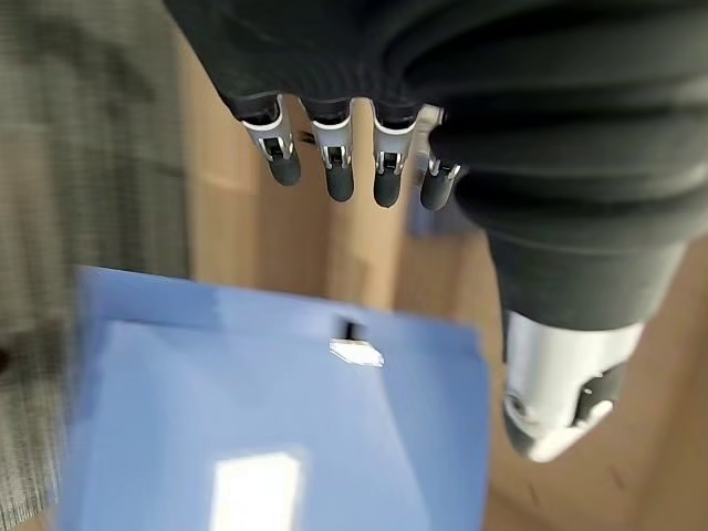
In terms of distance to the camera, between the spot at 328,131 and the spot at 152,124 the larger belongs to the spot at 152,124.
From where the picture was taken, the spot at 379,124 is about 130 mm away.
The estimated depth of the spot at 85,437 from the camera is 175 mm.
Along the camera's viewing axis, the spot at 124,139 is 576 mm out.
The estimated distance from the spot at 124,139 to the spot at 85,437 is 571 mm.
